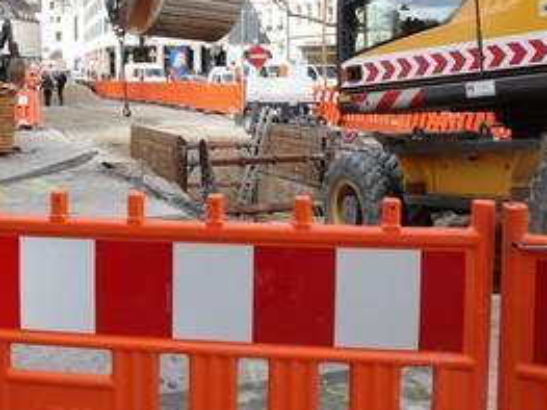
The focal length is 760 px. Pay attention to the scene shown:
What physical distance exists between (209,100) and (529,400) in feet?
103

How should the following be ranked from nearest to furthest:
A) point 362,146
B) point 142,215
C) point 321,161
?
point 142,215, point 362,146, point 321,161

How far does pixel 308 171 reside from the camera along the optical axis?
9.66 m

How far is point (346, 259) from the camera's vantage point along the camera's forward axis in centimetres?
220

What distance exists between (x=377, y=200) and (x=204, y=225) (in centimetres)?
448

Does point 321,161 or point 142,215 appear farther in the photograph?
point 321,161

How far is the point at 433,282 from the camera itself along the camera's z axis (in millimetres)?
2248

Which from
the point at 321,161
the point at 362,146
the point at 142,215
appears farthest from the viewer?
the point at 321,161

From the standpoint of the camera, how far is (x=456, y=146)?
6324 mm

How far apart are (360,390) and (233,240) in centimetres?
55

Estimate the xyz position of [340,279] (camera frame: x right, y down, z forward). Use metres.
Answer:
(0.17, 0.20, 2.23)

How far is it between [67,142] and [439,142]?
10.2m

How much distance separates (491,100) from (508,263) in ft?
11.4

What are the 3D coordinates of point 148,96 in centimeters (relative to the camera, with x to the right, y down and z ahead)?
(-729, -630, 4335)

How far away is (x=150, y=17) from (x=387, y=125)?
27.0ft

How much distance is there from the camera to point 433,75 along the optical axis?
575 centimetres

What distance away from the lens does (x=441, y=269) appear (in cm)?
224

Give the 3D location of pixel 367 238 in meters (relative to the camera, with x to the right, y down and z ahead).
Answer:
(0.24, 0.08, 2.20)

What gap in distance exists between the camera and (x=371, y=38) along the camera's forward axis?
628 centimetres

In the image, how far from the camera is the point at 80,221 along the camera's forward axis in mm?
2175

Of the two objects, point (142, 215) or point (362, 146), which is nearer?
point (142, 215)

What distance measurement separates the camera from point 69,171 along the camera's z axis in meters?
11.2
